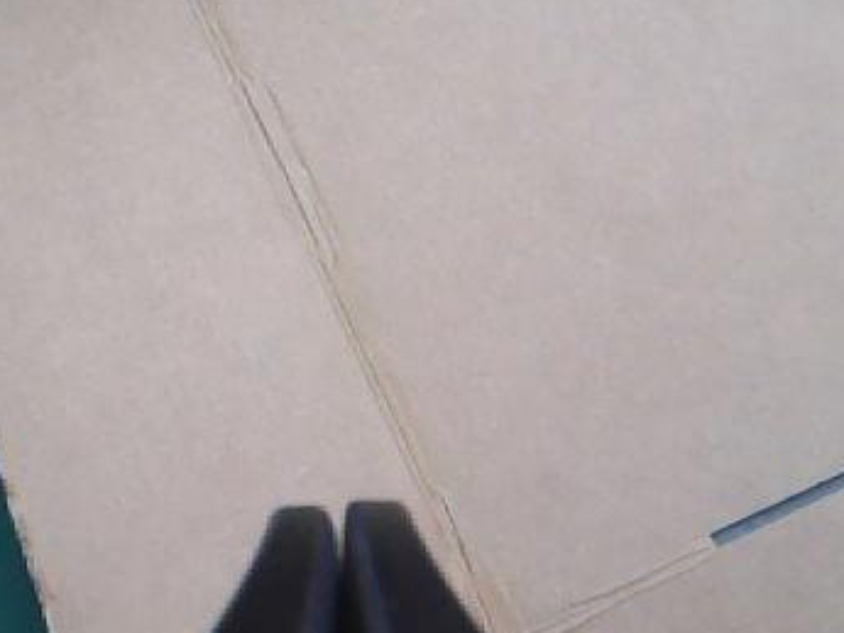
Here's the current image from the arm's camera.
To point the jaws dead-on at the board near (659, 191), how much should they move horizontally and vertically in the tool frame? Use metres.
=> right: 0.091 m, then down: 0.025 m
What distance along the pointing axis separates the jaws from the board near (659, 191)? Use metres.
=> 0.221 m
